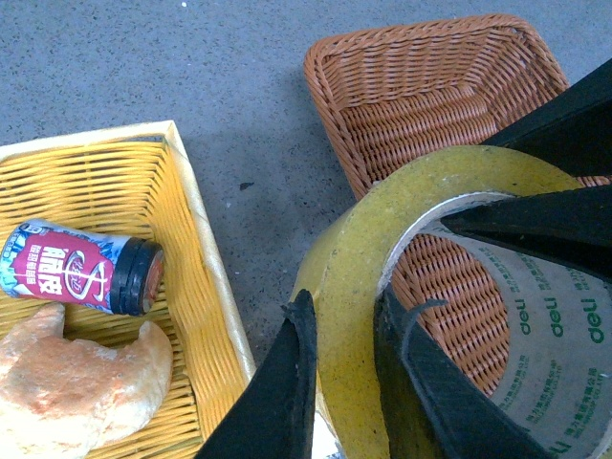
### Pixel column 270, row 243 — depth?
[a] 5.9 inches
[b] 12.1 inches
[b]

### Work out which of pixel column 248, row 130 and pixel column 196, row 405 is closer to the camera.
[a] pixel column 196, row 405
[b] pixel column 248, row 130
[a]

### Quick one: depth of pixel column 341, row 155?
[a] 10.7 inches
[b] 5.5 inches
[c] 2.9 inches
[a]

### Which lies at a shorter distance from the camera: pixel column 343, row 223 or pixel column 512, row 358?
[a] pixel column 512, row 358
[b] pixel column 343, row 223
[b]

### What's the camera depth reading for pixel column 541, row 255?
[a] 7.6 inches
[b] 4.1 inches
[b]

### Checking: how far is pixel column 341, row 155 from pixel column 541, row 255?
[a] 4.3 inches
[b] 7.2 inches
[b]

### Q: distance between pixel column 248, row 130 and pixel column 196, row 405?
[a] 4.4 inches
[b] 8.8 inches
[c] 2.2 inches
[b]

